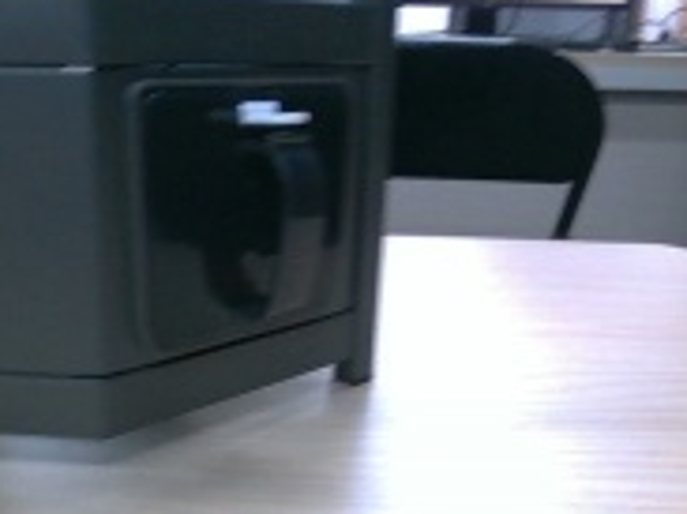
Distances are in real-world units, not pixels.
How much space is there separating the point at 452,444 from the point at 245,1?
0.125m

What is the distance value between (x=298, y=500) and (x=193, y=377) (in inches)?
1.60

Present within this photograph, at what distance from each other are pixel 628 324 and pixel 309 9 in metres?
0.206

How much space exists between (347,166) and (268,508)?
9.1cm

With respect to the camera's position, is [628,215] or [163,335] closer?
[163,335]

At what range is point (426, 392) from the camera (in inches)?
10.11

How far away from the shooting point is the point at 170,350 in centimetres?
19.2

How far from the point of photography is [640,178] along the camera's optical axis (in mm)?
1670

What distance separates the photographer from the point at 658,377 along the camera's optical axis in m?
0.280

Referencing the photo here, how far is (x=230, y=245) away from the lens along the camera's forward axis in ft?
0.645

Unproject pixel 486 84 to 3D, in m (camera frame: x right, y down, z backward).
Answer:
(0.167, -0.204, -0.997)

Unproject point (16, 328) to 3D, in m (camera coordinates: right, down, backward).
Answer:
(-0.074, 0.016, -0.180)

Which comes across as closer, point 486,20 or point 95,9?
point 95,9

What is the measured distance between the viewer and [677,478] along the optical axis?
20.7 centimetres

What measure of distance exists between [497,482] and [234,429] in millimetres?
73

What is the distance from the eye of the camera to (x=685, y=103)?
1629mm

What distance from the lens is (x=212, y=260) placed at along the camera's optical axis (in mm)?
194

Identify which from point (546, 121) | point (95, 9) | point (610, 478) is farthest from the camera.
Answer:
point (546, 121)

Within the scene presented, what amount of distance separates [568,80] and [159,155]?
0.896 meters

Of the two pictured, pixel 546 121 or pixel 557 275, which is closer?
pixel 557 275

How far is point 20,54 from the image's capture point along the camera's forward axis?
0.547 feet

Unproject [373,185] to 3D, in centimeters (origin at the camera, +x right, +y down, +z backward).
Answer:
(0.8, -2.0, -23.1)

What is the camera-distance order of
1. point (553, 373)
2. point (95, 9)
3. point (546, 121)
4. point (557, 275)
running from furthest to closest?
point (546, 121) → point (557, 275) → point (553, 373) → point (95, 9)
